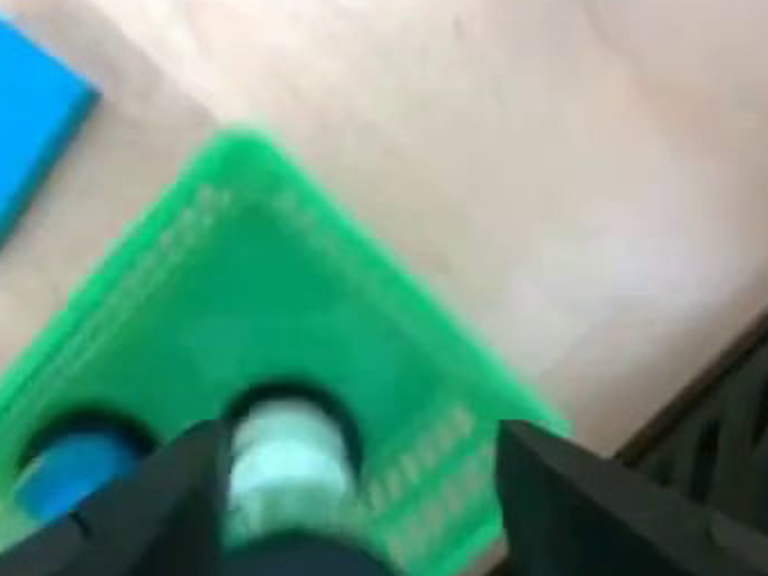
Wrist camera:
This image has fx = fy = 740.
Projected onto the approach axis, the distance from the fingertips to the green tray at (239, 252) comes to 0.124 m.
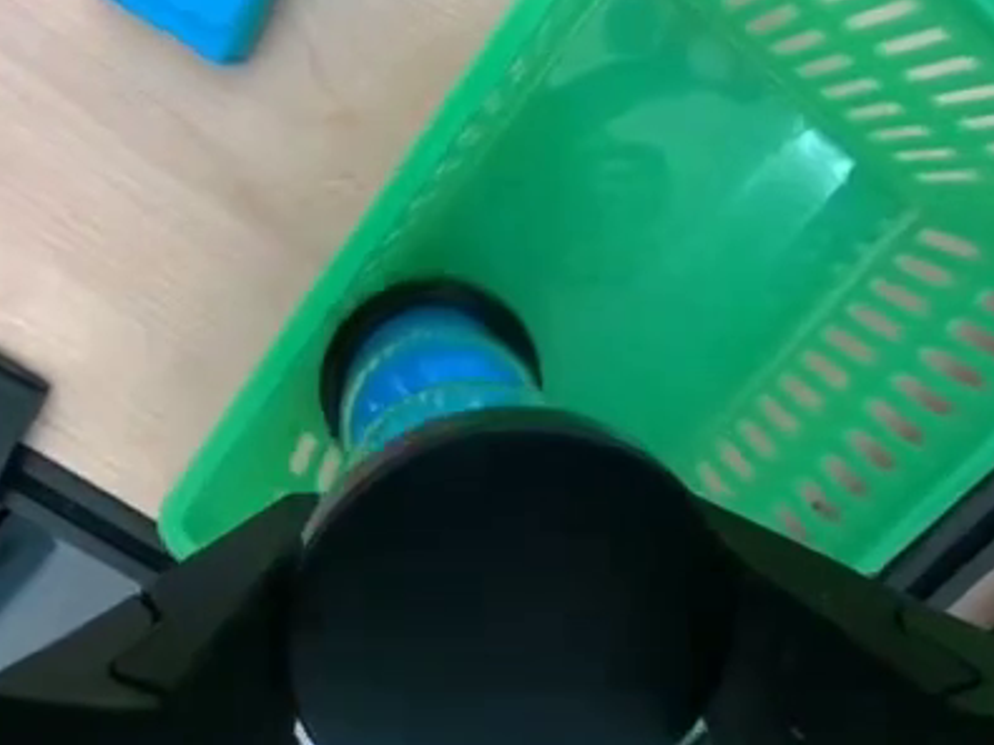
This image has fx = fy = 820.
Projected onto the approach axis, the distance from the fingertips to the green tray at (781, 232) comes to 0.092 m.
